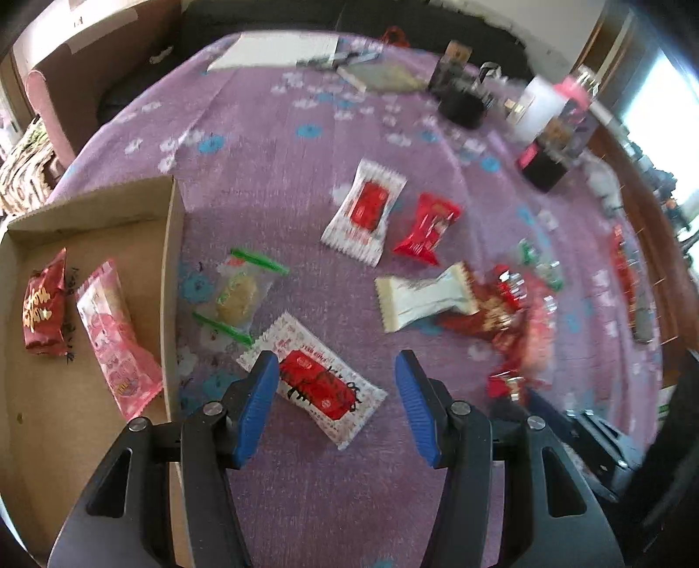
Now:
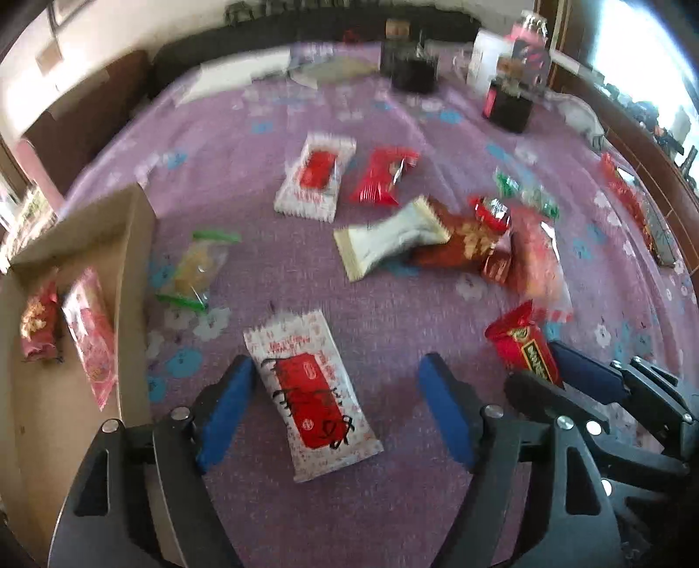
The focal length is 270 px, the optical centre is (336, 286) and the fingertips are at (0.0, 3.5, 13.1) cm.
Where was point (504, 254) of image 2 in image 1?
[513, 330]
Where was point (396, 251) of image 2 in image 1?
[431, 315]
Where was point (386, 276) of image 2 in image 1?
[415, 332]
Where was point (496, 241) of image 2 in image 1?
[510, 318]
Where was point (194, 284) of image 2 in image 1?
[240, 314]
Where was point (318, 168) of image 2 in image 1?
[370, 206]
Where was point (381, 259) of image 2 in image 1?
[416, 319]
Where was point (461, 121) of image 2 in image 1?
[498, 170]
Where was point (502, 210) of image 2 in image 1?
[520, 287]
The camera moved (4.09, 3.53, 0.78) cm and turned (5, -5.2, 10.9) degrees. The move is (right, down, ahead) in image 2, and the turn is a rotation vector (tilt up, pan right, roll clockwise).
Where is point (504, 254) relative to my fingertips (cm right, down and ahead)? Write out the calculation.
In image 1: (513, 330)
Lens distortion: too large to triangulate
Estimated depth ≈ 12.7 cm
Right of the camera ≈ 9.2 cm
Down from the camera ≈ -1.7 cm
Offset = (right, down, depth) − fingertips = (9.2, -1.7, 12.7) − (0.0, 3.5, 13.1) = (9.2, -5.2, -0.4) cm
Would closing now pinch that exact spot? no
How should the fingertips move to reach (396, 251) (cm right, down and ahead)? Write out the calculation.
In image 1: (431, 315)
Lens distortion: small
With the camera's turn undone = (431, 315) rotated by (-5, 5.2, -10.9) degrees = (467, 319)
Disparity in x = 467 − 396 = 71 px
Pixels from centre = 467 − 336 = 131 px
Depth = (focal length × move right − pixels from centre × move ahead) / disparity = (270 × 4.09 − 131 × 0.78) / 71 = (1104.3 − 102.18) / 71 = 1002.12 / 71 = 14.1 cm
Right of the camera = (x − centre x) × depth / focal length = (396 − 336) × 14.1 / 270 = 3.1 cm
Down from the camera = (y − centre y) × depth / focal length = (251 − 286) × 14.1 / 270 = -1.8 cm
Offset = (right, down, depth) − fingertips = (3.1, -1.8, 14.1) − (0.0, 3.5, 13.1) = (3.1, -5.3, 1.0) cm
Would closing now pinch that exact spot? no
